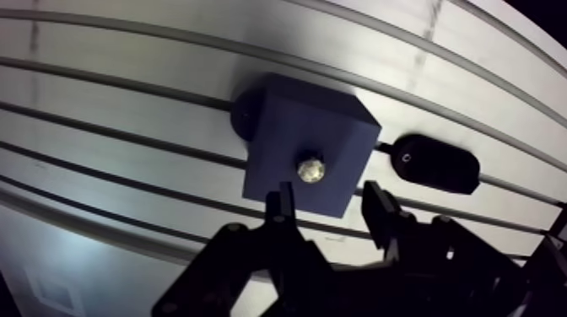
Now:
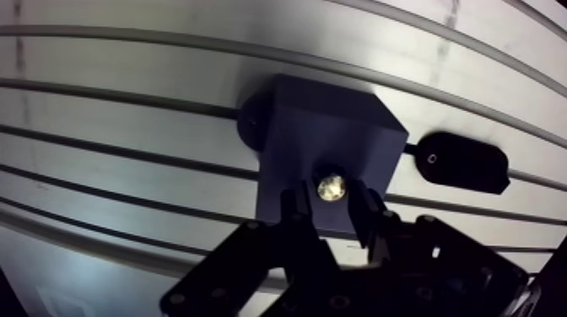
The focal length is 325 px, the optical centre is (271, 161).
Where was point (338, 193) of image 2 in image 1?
[317, 176]
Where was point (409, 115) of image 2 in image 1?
[387, 117]
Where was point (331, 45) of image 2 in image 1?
[318, 49]
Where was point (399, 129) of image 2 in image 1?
[373, 123]
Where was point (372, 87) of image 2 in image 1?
[354, 89]
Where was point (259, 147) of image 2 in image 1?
[249, 137]
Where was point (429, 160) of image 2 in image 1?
[404, 159]
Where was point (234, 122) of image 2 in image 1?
[228, 114]
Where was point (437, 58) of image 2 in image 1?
[415, 67]
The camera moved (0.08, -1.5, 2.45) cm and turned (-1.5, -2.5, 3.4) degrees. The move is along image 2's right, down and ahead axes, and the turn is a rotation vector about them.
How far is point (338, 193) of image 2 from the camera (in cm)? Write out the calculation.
In image 1: (317, 176)
Lens distortion: small
With the camera's turn undone = (317, 176) rotated by (1.5, 2.5, -3.4) degrees = (332, 164)
Parallax in y = 164 - 193 = -29 px
Pixels from centre = 164 - 161 = 3 px
Depth = (focal length × move down - pixels from centre × move ahead) / parallax = (325 × (-1.5) - 3 × 2.45) / (-29) = (-487.5 - 7.35) / (-29) = -494.85 / (-29) = 17.1 cm
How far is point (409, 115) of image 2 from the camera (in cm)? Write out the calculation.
In image 1: (387, 117)
Lens distortion: too large to triangulate
Estimated depth ≈ 23.6 cm
